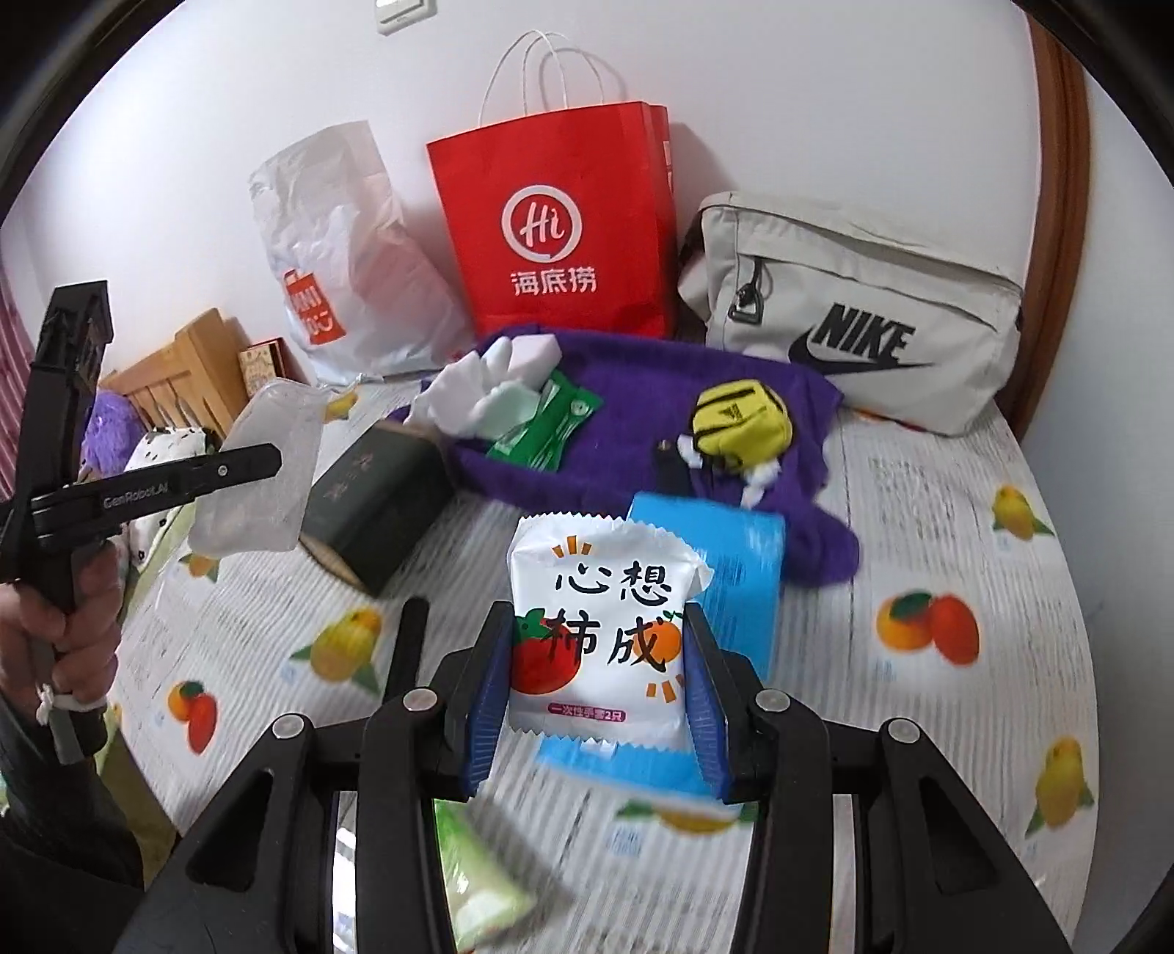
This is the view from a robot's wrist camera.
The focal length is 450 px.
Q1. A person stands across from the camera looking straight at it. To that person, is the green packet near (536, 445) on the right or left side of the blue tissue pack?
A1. Right.

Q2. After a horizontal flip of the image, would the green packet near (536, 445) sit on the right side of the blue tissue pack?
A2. Yes.

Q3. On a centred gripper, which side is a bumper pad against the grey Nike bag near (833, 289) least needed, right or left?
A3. Left.

